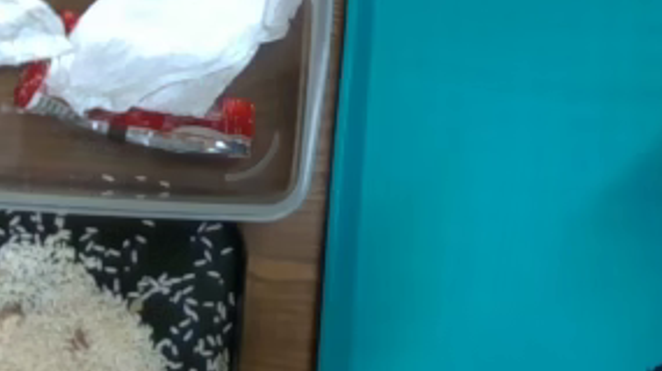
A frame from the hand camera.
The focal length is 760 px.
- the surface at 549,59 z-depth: 41.3 centimeters
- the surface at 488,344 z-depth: 40.7 centimeters
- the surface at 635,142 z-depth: 41.1 centimeters
